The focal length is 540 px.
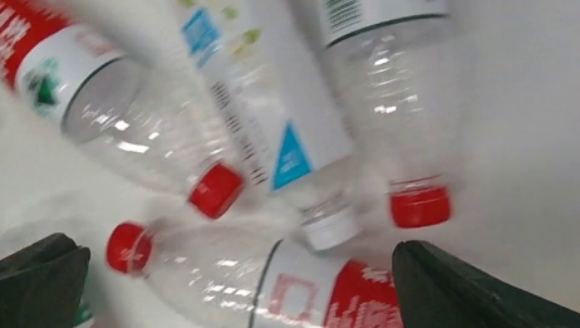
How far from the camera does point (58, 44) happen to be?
302 millimetres

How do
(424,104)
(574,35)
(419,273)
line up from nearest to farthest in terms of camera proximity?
(419,273) < (424,104) < (574,35)

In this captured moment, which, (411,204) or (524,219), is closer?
(411,204)

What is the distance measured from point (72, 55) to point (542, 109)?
26.5 cm

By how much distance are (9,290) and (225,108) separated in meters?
0.198

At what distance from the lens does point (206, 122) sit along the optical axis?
1.049ft

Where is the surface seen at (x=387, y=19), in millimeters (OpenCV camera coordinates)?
(46, -69, 264)

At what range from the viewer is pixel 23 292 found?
0.345 ft

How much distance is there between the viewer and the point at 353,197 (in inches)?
12.96

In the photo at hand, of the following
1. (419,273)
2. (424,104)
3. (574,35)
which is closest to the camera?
(419,273)

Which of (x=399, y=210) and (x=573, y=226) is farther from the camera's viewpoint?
(x=573, y=226)

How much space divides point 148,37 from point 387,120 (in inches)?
6.76

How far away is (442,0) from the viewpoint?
0.274 meters

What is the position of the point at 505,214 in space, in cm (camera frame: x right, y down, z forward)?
(12.1, 2.9, 31.7)

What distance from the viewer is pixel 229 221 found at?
0.335m

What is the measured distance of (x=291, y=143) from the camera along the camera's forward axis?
0.904 ft

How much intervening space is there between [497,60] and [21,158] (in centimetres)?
31.9

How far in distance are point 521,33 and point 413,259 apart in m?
0.223

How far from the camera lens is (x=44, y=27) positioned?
1.004ft

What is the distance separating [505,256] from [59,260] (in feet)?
0.864

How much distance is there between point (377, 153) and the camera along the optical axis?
0.937 feet

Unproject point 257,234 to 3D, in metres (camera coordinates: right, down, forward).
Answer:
(-0.019, 0.041, 0.315)
